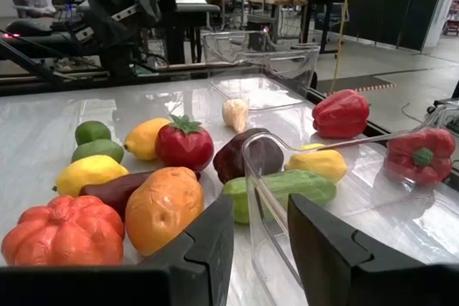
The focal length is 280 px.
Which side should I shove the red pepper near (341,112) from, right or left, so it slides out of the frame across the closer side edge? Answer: left
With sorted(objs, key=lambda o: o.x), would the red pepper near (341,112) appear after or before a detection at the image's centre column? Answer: after
